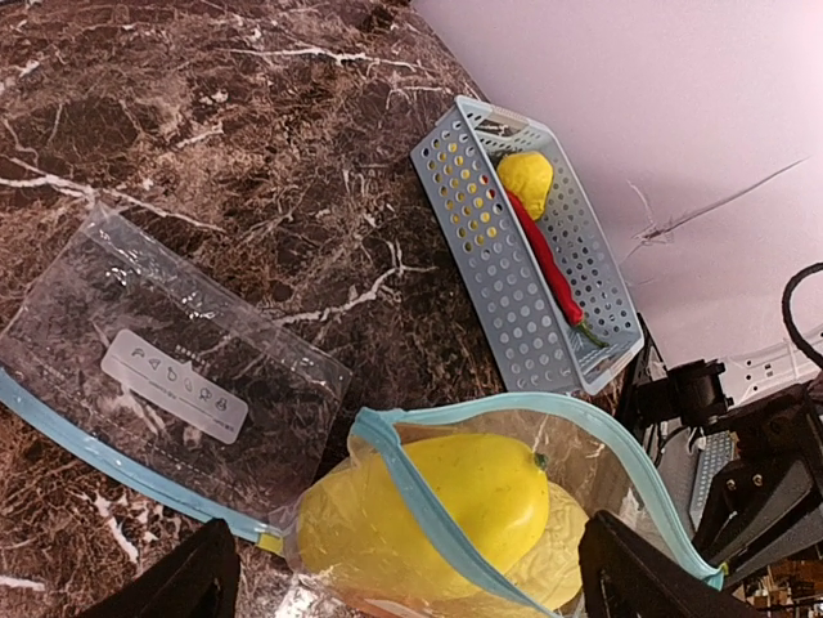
Operator: Give the lateral move that would center the gripper on the big yellow fruit seen at x=361, y=540. No need to be exact. Spell it out.
Robot: seventeen millimetres to the left
Operator: Measured only along the gripper's pointing direction, how far away from the fingertips is the big yellow fruit seen at x=361, y=540? No need to be exact. Spell it out.
Robot: thirty-eight millimetres
